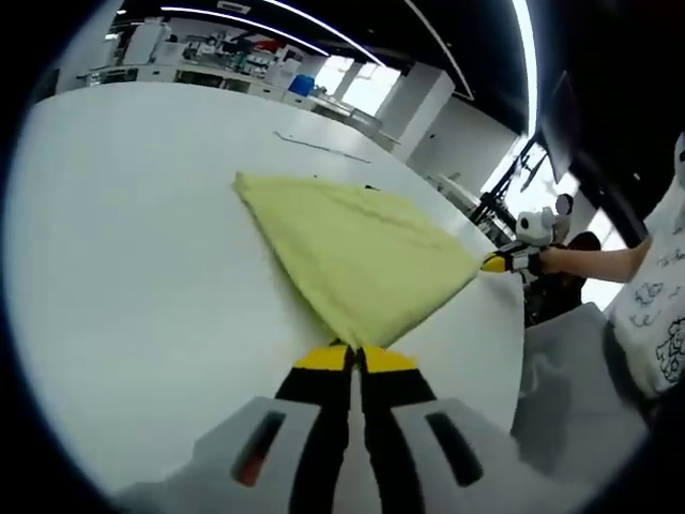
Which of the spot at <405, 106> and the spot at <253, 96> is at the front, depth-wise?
spot at <253, 96>

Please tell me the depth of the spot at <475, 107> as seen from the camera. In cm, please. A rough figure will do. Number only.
376

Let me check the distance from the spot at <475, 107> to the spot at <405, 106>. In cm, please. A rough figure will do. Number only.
181

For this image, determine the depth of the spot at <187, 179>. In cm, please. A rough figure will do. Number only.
17

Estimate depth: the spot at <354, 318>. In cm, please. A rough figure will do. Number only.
15

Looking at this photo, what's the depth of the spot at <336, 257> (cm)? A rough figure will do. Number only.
19

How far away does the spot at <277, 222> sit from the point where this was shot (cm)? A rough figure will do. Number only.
19

